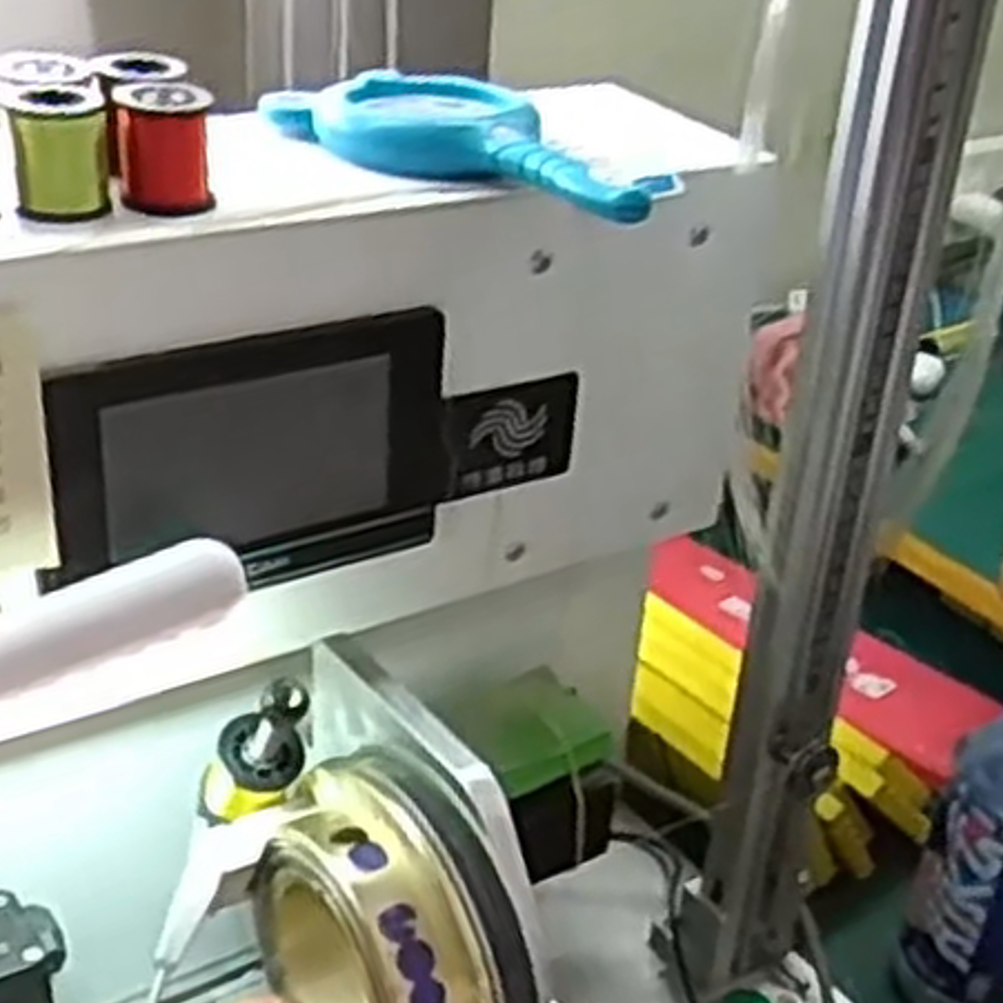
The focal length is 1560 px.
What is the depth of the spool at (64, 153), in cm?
43.7
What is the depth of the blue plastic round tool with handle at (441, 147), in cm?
51.0
